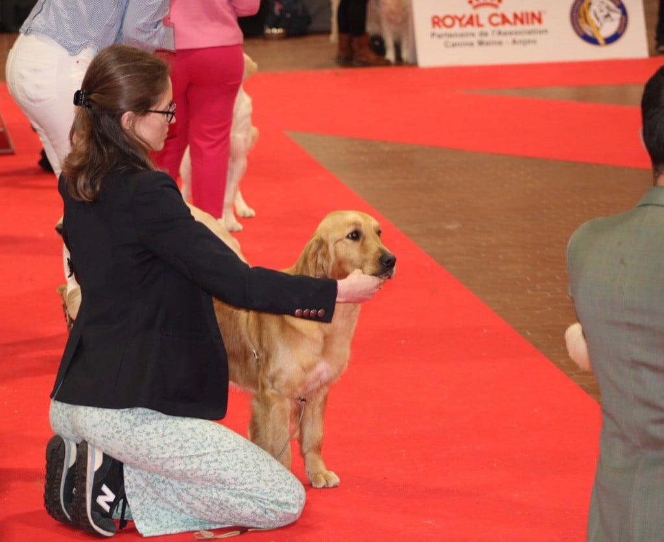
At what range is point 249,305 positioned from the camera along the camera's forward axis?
4542mm

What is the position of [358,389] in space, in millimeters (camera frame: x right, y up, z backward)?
(104, -459, -6960)

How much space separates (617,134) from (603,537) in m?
13.0

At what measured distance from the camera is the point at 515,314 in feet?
28.1

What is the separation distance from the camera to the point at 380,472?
5.75 metres

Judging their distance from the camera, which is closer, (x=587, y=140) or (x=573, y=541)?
(x=573, y=541)

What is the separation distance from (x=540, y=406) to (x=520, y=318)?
1.83 metres

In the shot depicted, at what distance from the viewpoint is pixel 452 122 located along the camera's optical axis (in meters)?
17.4

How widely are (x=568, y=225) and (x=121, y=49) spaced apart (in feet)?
22.6

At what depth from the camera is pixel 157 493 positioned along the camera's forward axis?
5060mm

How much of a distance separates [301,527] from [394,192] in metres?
7.94

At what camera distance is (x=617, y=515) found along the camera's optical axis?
3205mm

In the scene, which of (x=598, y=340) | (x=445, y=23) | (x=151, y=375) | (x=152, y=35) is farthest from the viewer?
(x=445, y=23)

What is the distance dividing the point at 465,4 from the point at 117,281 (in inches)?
757

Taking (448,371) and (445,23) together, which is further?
(445,23)

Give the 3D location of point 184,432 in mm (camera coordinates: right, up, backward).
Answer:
(-392, -430, -4794)

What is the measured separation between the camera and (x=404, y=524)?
5.14 meters

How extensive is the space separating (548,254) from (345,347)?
4.91 m

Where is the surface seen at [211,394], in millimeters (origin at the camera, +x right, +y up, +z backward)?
(-329, -338, -4941)

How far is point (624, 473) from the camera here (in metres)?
3.17

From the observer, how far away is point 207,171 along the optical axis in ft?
29.7

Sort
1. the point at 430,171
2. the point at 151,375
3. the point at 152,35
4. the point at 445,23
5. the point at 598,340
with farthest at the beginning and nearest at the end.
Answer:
the point at 445,23 → the point at 430,171 → the point at 152,35 → the point at 151,375 → the point at 598,340

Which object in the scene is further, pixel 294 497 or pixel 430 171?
pixel 430 171
